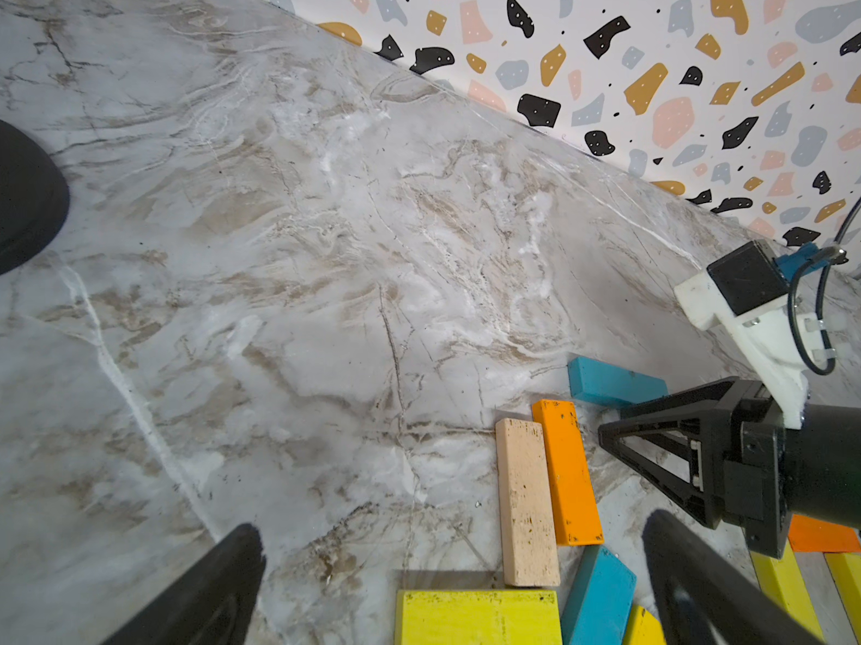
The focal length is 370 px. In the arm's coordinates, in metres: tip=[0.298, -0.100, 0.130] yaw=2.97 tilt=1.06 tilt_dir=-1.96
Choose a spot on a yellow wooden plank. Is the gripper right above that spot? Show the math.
Yellow wooden plank: at (436, 616)
Where the gripper would land: (355, 557)
Error right in the image ≈ 0.040 m
Error up in the image ≈ -0.025 m
Image right, in the arm's axes = (cos(yaw), sin(yaw)) = (cos(2.97), sin(2.97)) = (-0.985, 0.171)
Image up, in the arm's axes = (-sin(yaw), cos(yaw)) = (-0.171, -0.985)
Move = error right · image right + error up · image up = 0.040 · (-0.985, 0.171) + (-0.025) · (-0.171, -0.985) = (-0.035, 0.031) m
Target = tip + move = (0.298, -0.100) + (-0.035, 0.031) = (0.263, -0.069) m
Distance to move = √((-0.035)² + 0.031²) = 0.047 m
Lined up (within 0.02 m)? 0.047 ≥ 0.02, so no
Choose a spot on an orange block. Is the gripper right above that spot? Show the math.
Orange block: at (578, 526)
Where the gripper would land: (355, 557)
Error right in the image ≈ 0.133 m
Error up in the image ≈ 0.016 m
Image right, in the arm's axes = (cos(yaw), sin(yaw)) = (cos(2.97), sin(2.97)) = (-0.985, 0.171)
Image up, in the arm's axes = (-sin(yaw), cos(yaw)) = (-0.171, -0.985)
Move = error right · image right + error up · image up = 0.133 · (-0.985, 0.171) + 0.016 · (-0.171, -0.985) = (-0.134, 0.007) m
Target = tip + move = (0.298, -0.100) + (-0.134, 0.007) = (0.164, -0.093) m
Distance to move = √((-0.134)² + 0.007²) = 0.134 m
Lined up (within 0.02 m)? 0.134 ≥ 0.02, so no
